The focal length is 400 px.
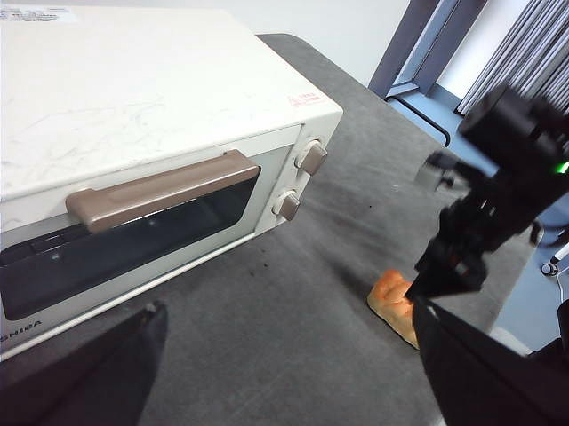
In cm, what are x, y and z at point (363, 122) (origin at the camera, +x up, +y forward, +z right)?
(20.3, 89.4, 15.9)

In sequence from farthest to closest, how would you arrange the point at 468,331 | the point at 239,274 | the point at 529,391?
the point at 239,274 > the point at 468,331 > the point at 529,391

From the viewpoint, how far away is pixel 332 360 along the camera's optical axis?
450 millimetres

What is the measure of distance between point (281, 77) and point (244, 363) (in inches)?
11.62

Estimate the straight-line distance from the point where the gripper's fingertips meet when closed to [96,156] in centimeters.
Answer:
18.5

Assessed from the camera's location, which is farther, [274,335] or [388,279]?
[388,279]

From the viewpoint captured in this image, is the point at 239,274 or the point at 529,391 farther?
the point at 239,274

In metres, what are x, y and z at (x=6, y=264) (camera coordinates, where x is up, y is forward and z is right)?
(-0.031, 0.246, -0.173)

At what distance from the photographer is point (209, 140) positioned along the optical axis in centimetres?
30.2

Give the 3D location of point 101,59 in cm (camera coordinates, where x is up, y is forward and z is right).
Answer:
(12.3, 32.2, -15.0)

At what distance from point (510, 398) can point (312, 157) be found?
1.202ft

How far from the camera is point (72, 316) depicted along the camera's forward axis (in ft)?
1.12

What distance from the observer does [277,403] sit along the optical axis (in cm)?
39.4

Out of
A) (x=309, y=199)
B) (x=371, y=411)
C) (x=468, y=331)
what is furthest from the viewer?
(x=309, y=199)

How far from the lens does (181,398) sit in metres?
0.36

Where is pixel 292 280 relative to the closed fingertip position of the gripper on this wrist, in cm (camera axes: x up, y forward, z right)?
(-5.5, 38.6, 0.1)

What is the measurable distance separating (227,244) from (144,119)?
213mm

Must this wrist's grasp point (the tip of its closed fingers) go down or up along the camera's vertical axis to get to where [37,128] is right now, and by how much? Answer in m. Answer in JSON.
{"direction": "up", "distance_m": 0.082}

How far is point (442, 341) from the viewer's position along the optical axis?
3.82 inches

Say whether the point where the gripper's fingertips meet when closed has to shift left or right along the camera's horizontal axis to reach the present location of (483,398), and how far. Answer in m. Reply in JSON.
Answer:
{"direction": "right", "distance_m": 0.038}

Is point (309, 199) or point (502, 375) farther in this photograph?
point (309, 199)

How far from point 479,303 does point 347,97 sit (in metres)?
0.56

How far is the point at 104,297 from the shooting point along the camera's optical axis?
0.36 metres

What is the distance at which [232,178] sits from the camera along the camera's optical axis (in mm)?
306

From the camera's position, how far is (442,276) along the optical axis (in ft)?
1.38

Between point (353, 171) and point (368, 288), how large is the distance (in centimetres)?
26.2

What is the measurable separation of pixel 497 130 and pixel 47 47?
361 mm
